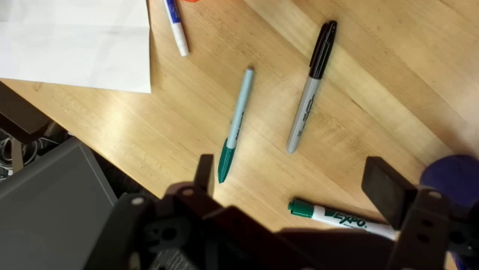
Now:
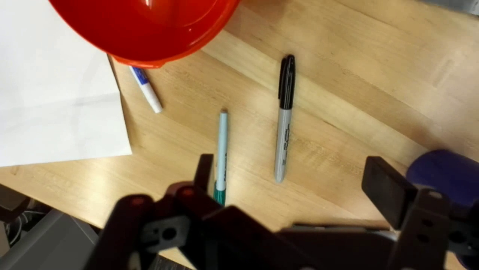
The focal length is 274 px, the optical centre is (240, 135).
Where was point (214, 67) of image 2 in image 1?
[251, 19]
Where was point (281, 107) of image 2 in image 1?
[310, 76]
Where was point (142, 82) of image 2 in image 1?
[174, 20]
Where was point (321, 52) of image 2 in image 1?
[367, 24]
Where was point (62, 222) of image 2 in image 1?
[74, 154]
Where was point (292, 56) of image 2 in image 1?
[334, 22]
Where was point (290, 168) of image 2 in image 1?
[304, 142]
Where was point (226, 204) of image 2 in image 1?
[232, 164]
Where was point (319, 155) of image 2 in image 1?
[337, 134]
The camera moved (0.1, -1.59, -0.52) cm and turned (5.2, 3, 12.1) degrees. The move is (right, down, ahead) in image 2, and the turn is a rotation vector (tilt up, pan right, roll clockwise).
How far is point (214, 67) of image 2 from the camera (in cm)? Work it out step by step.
Match in image 1: (251, 19)
Lens distortion: small
With the camera's turn undone = (251, 19) rotated by (-5.2, -3, -12.1) degrees = (215, 49)
Disparity in y = 49 − 67 = -18 px
Pixels from centre = 49 − 135 = -86 px
Depth = (focal length × move down − pixels from centre × move ahead) ÷ disparity = (274 × (-1.59) − (-86) × (-0.52)) ÷ (-18) = (-435.66 − 44.72) ÷ (-18) = -480.38 ÷ (-18) = 26.7 cm
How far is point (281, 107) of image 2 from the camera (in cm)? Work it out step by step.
Match in image 1: (310, 76)
Lens distortion: small
With the camera's turn undone = (310, 76) rotated by (-5.2, -3, -12.1) degrees = (283, 90)
Disparity in y = 90 − 107 = -17 px
Pixels from centre = 90 − 135 = -45 px
Depth = (focal length × move down − pixels from centre × move ahead) ÷ disparity = (274 × (-1.59) − (-45) × (-0.52)) ÷ (-17) = (-435.66 − 23.4) ÷ (-17) = -459.06 ÷ (-17) = 27.0 cm
